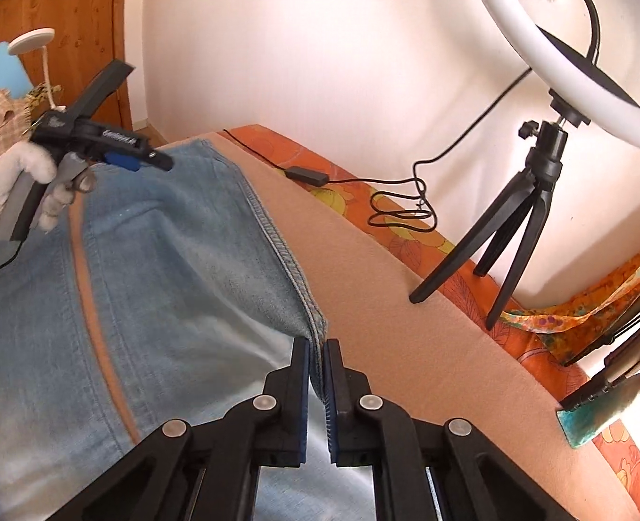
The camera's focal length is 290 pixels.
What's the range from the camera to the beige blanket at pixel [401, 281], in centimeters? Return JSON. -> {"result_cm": 28.5}
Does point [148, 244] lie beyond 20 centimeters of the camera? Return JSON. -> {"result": true}
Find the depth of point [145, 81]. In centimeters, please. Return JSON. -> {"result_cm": 108.5}
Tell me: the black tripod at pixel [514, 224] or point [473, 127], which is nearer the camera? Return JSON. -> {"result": "black tripod at pixel [514, 224]"}
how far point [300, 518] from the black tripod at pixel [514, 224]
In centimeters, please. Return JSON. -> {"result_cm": 28.5}
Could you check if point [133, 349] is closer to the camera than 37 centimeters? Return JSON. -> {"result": true}
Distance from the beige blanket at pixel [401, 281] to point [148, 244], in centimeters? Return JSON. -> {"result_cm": 26.4}
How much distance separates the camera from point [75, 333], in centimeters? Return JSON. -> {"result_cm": 18.1}
